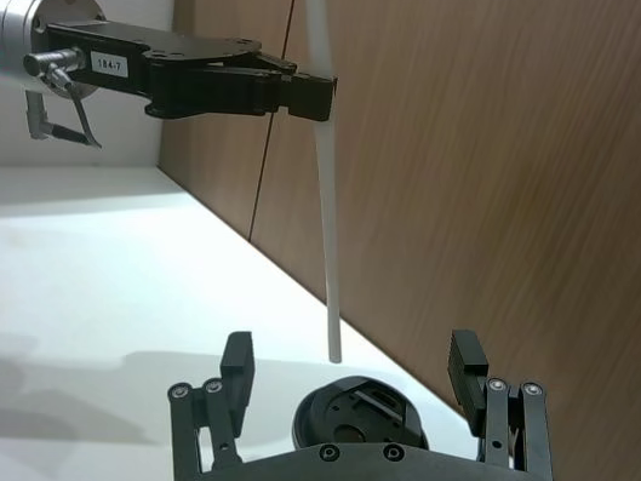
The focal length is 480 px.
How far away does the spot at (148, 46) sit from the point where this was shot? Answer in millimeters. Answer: 214 mm
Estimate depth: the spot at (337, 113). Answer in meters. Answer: 0.586 m
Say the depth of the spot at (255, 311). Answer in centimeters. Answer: 57.9 cm
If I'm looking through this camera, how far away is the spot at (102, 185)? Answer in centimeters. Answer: 80.8 cm
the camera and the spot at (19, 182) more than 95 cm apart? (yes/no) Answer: no
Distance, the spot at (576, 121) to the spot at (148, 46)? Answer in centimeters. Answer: 32.9 cm
